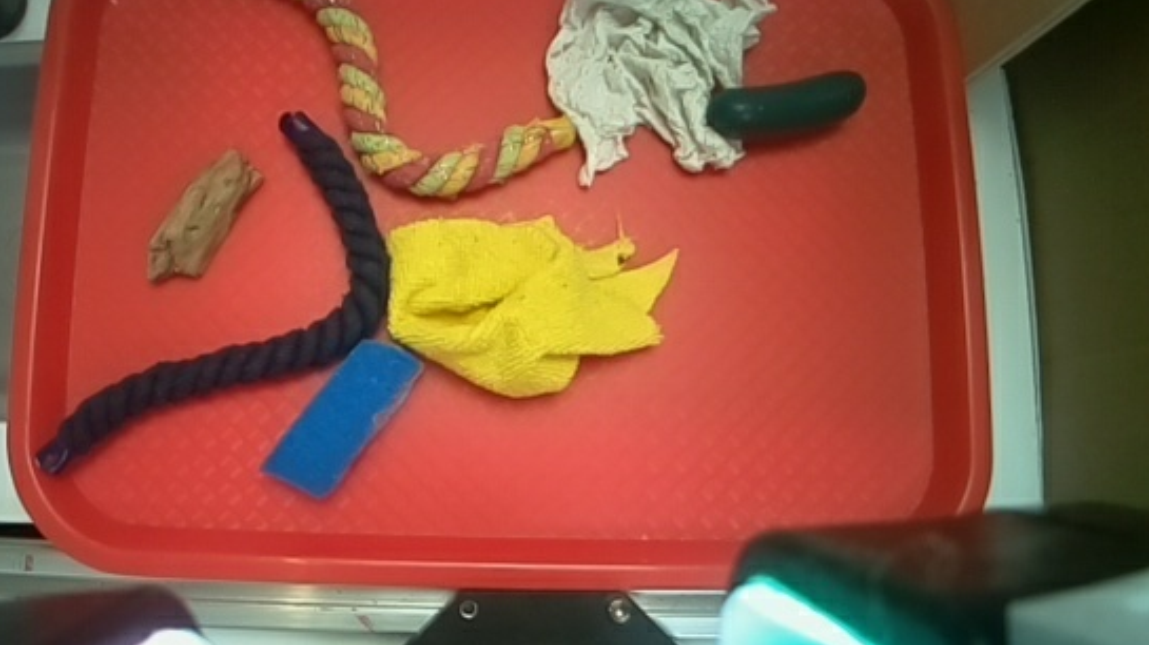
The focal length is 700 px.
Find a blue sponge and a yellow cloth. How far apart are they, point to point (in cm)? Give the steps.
Blue sponge: pixel (346, 418), depth ≈ 28.7 cm
Yellow cloth: pixel (513, 304), depth ≈ 28.9 cm
Gap across the image ≈ 8.3 cm
Depth gap = 28.9 - 28.7 = 0.2 cm
Distance = sqrt(gap across the image^2 + depth gap^2) = sqrt(8.3^2 + 0.2^2) = 8.3 cm
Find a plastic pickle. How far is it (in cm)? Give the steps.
Position in the image: (789, 104)
Opposite edges: (783, 84), (791, 136)
Size in the image = sqrt((791 - 783)^2 + (136 - 84)^2) = 53 px
True size ≈ 2.3 cm
Distance = focal length * true size / size in the image = 700 * 2.3 / 53 = 30.4 cm
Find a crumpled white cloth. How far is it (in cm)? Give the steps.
Position in the image: (650, 32)
Opposite edges: (559, 27), (744, 69)
Size in the image = sqrt((744 - 559)^2 + (69 - 27)^2) = 190 px
True size ≈ 8.5 cm
Distance = focal length * true size / size in the image = 700 * 8.5 / 190 = 31.3 cm
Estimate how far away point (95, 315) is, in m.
0.30
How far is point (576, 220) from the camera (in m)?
0.31
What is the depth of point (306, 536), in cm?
29.3
